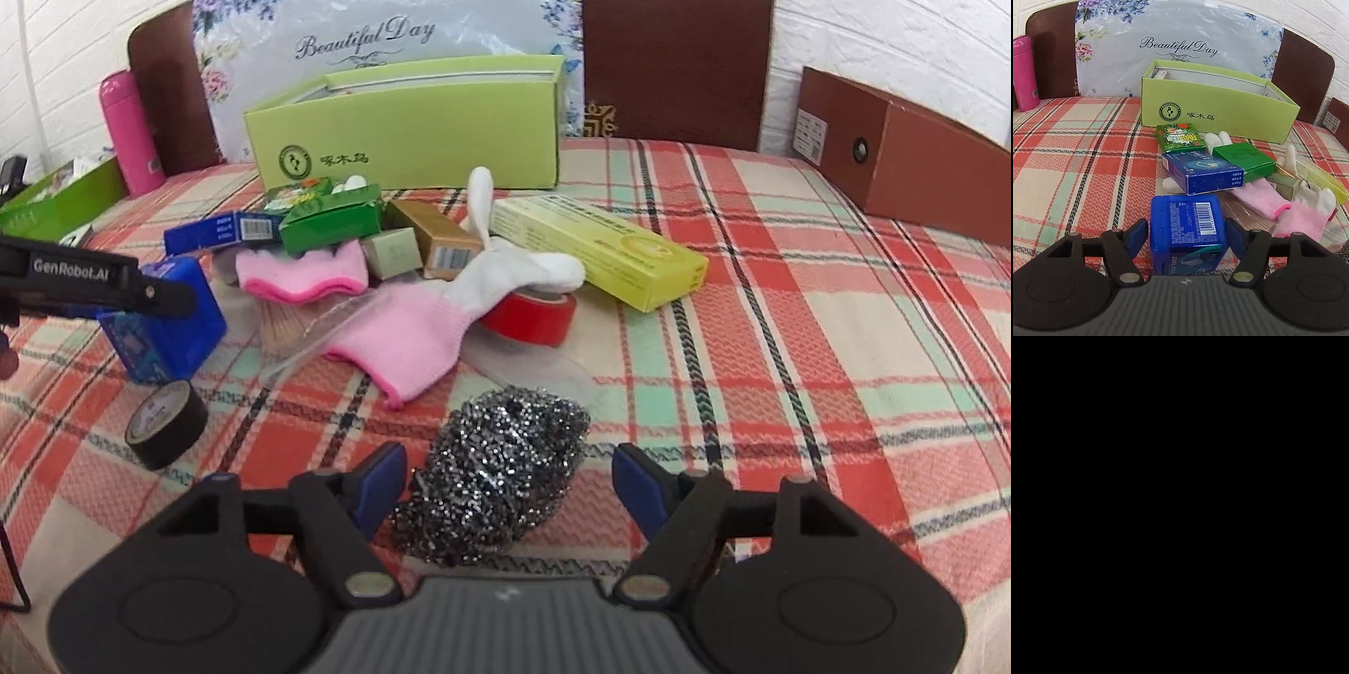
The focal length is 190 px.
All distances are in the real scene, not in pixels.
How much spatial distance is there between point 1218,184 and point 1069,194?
0.557 feet

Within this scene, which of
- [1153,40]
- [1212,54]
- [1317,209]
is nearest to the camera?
[1317,209]

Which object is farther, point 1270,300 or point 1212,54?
point 1212,54

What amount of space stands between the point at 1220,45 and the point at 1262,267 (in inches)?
17.22

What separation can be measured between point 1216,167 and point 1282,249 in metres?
0.106

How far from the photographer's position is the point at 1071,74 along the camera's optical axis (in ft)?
1.229

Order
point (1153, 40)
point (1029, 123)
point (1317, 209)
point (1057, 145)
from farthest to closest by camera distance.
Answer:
point (1153, 40)
point (1029, 123)
point (1057, 145)
point (1317, 209)

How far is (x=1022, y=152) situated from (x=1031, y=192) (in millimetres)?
99

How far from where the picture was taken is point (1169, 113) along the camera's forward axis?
11.85 inches

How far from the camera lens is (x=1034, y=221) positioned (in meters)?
0.162

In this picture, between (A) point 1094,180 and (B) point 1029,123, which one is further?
(B) point 1029,123

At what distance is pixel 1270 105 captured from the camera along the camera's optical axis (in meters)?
0.285

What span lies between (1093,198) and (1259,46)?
0.456 metres

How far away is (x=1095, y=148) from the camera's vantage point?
0.263 m

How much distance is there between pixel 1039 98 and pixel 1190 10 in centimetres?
43.9

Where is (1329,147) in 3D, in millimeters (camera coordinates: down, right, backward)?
(-57, 384, -387)

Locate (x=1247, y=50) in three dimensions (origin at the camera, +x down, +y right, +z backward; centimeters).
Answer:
(-27.5, 15.0, -36.6)

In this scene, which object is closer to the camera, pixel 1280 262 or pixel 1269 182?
pixel 1280 262

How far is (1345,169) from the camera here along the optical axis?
335 millimetres

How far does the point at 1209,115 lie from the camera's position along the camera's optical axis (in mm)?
305

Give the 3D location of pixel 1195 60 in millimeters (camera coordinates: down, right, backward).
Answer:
(-243, 31, -385)

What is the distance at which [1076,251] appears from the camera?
75 mm

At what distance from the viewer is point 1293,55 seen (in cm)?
36.7
